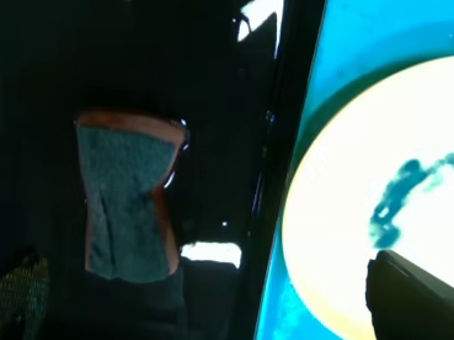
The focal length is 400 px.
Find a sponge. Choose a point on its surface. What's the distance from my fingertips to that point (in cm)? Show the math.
Where the fingertips would meet: at (206, 268), depth ≈ 9.5 cm
Sponge: at (131, 206), depth ≈ 21.3 cm
Forward = object depth - fingertip depth = 21.3 - 9.5 = 11.8 cm
Right of the fingertips ≈ -4.1 cm
Down from the fingertips ≈ 0.9 cm
Straight-line distance = sqrt(forward^2 + right^2 + down^2) = sqrt(11.8^2 + (-4.1)^2 + 0.9^2) = 12.5 cm
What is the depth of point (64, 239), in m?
0.245
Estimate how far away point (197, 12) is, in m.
0.209
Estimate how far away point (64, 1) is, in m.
0.208
